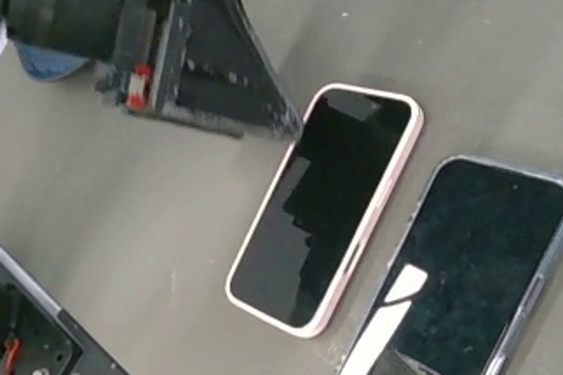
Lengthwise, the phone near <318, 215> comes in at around 15.2 cm.
